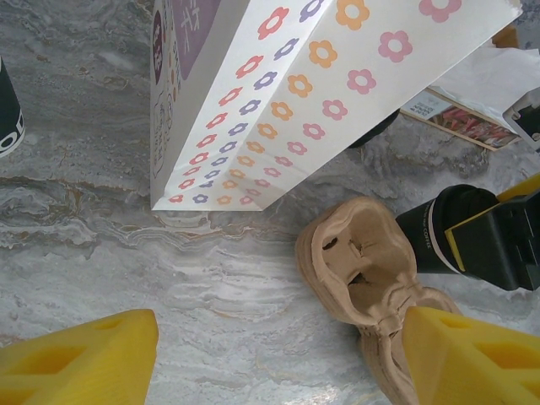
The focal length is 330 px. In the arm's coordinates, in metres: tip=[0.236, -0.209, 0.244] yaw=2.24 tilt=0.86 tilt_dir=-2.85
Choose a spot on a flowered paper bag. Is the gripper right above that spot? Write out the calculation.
Flowered paper bag: pixel (267, 86)
Spot straight below the gripper: (175, 320)
Error right in the image ≈ 0.012 m
Error up in the image ≈ 0.119 m
Image right, in the arm's axes = (cos(yaw), sin(yaw)) = (cos(2.24), sin(2.24)) = (-0.620, 0.784)
Image up, in the arm's axes = (-sin(yaw), cos(yaw)) = (-0.784, -0.620)
Move = error right * image right + error up * image up = 0.012 * (-0.620, 0.784) + 0.119 * (-0.784, -0.620) = (-0.101, -0.064) m
Target = tip + move = (0.236, -0.209) + (-0.101, -0.064) = (0.135, -0.273) m
Length of the move = sqrt((-0.101)^2 + (-0.064)^2) = 0.120 m
Lined up (within 0.02 m)? 0.120 >= 0.02, so no
